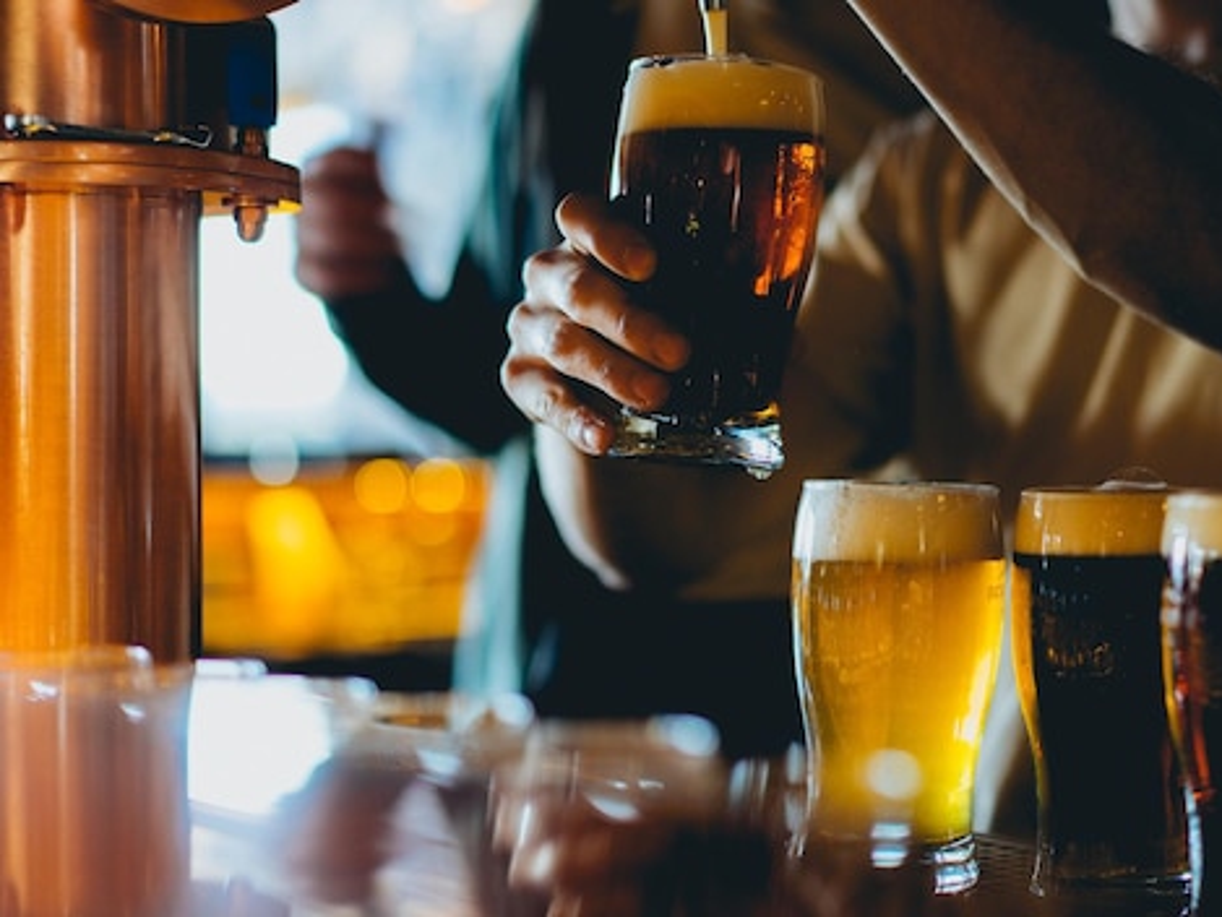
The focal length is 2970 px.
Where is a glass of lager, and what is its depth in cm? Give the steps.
Pixel: (720, 243)
Edge pixels: (720, 462), (725, 56)
Size in the image = sqrt((725 - 720)**2 + (462 - 56)**2) = 406 px
Physical size ~ 15.0 cm
Distance from the camera = focal length * physical size / size in the image = 2970 * 15.0 / 406 = 109.7 cm
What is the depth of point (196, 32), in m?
1.02
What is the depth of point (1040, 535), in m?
0.99
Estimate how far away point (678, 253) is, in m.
1.09
